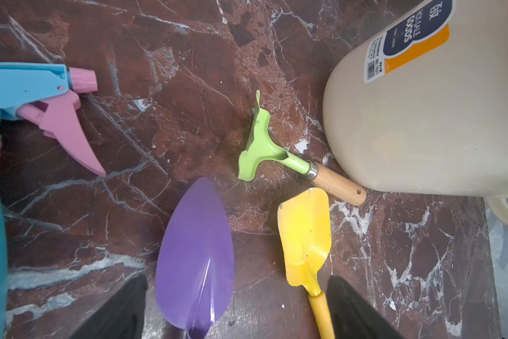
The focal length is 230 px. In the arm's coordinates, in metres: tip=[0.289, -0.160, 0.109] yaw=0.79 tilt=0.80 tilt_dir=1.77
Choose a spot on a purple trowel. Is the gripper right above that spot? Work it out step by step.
Purple trowel: pixel (193, 257)
Spot straight below the gripper: (183, 253)
Gap right in the picture: about 0.008 m
Gap up in the picture: about -0.003 m
Picture right, in the arm's axes = (cos(yaw), sin(yaw)) = (cos(0.79), sin(0.79)) = (0.704, 0.710)
Picture up, in the arm's axes = (-sin(yaw), cos(yaw)) = (-0.710, 0.704)
Move = gap right * picture right + gap up * picture up = 0.008 * (0.704, 0.710) + (-0.003) * (-0.710, 0.704) = (0.008, 0.004) m
Goal = tip + move = (0.289, -0.160) + (0.008, 0.004) = (0.297, -0.156) m
Distance to move = sqrt(0.008^2 + 0.004^2) = 0.009 m
Lined up (within 0.02 m)? 0.009 < 0.02, so yes
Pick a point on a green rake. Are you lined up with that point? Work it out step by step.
Green rake: pixel (260, 142)
Spot straight below the gripper: (183, 253)
Gap right in the picture: about 0.076 m
Gap up in the picture: about 0.087 m
Picture right, in the arm's axes = (cos(yaw), sin(yaw)) = (cos(0.79), sin(0.79)) = (0.704, 0.710)
Picture up, in the arm's axes = (-sin(yaw), cos(yaw)) = (-0.710, 0.704)
Move = gap right * picture right + gap up * picture up = 0.076 * (0.704, 0.710) + 0.087 * (-0.710, 0.704) = (-0.008, 0.115) m
Goal = tip + move = (0.289, -0.160) + (-0.008, 0.115) = (0.281, -0.045) m
Distance to move = sqrt((-0.008)^2 + 0.115^2) = 0.115 m
Lined up (within 0.02 m)? 0.115 >= 0.02, so no
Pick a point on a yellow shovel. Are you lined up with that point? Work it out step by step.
Yellow shovel: pixel (304, 232)
Spot straight below the gripper: (183, 253)
Gap right in the picture: about 0.134 m
Gap up in the picture: about 0.002 m
Picture right, in the arm's axes = (cos(yaw), sin(yaw)) = (cos(0.79), sin(0.79)) = (0.704, 0.710)
Picture up, in the arm's axes = (-sin(yaw), cos(yaw)) = (-0.710, 0.704)
Move = gap right * picture right + gap up * picture up = 0.134 * (0.704, 0.710) + 0.002 * (-0.710, 0.704) = (0.093, 0.097) m
Goal = tip + move = (0.289, -0.160) + (0.093, 0.097) = (0.382, -0.063) m
Distance to move = sqrt(0.093^2 + 0.097^2) = 0.134 m
Lined up (within 0.02 m)? 0.134 >= 0.02, so no
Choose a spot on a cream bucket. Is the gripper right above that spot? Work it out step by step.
Cream bucket: pixel (437, 124)
Spot straight below the gripper: (183, 253)
Gap right in the picture: about 0.164 m
Gap up in the picture: about 0.086 m
Picture right, in the arm's axes = (cos(yaw), sin(yaw)) = (cos(0.79), sin(0.79)) = (0.704, 0.710)
Picture up, in the arm's axes = (-sin(yaw), cos(yaw)) = (-0.710, 0.704)
Move = gap right * picture right + gap up * picture up = 0.164 * (0.704, 0.710) + 0.086 * (-0.710, 0.704) = (0.054, 0.177) m
Goal = tip + move = (0.289, -0.160) + (0.054, 0.177) = (0.343, 0.017) m
Distance to move = sqrt(0.054^2 + 0.177^2) = 0.185 m
Lined up (within 0.02 m)? 0.185 >= 0.02, so no
